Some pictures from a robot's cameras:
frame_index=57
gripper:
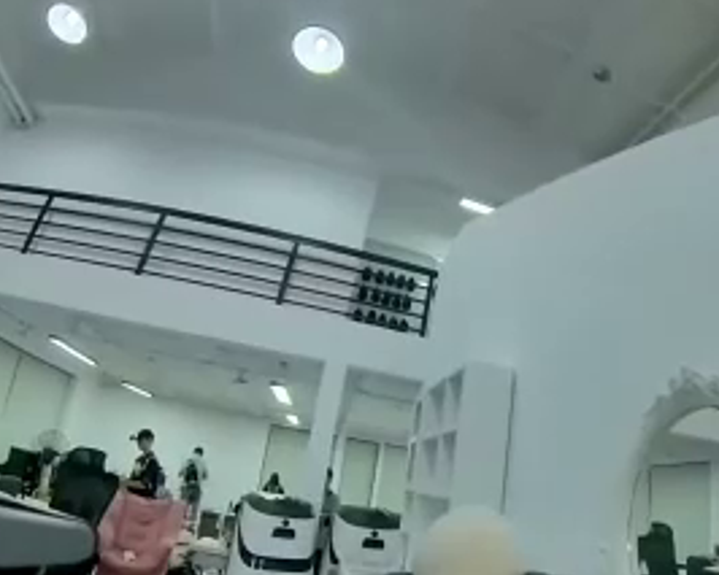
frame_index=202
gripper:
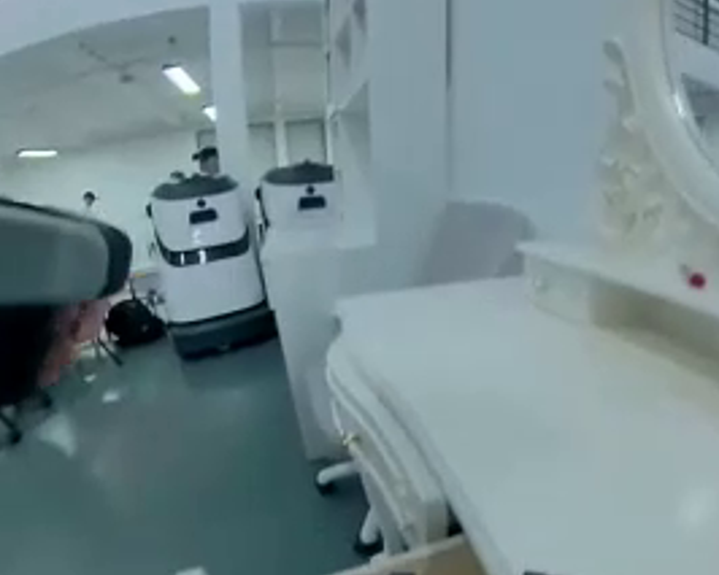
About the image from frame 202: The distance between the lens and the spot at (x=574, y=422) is 0.3 meters.
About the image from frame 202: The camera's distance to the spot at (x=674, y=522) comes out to 0.2 meters.
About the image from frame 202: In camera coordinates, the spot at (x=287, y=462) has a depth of 1.5 meters.
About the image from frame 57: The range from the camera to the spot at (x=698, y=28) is 3.2 meters.
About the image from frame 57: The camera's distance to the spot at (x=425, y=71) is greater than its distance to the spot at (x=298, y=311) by 0.9 meters.
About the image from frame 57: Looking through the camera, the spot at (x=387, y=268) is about 4.6 meters away.
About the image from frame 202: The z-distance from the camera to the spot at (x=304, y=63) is 4.5 meters.
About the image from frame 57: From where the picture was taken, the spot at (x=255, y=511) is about 2.6 meters away.
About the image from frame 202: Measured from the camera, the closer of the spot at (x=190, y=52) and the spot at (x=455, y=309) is the spot at (x=455, y=309).
